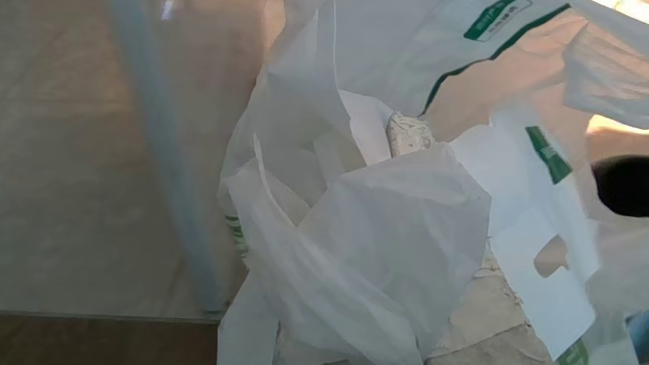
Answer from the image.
[INFO] camera range to pixel (8, 102) (meters): 1.34
[INFO] pixel (64, 108) depth value (meters): 1.31
[INFO] pixel (179, 192) distance to camera (meters): 0.69
[INFO] distance from camera to pixel (90, 63) (meters): 1.48
[INFO] pixel (115, 264) depth (meters): 0.96
[INFO] deeper of pixel (82, 9) and pixel (163, 302): pixel (82, 9)
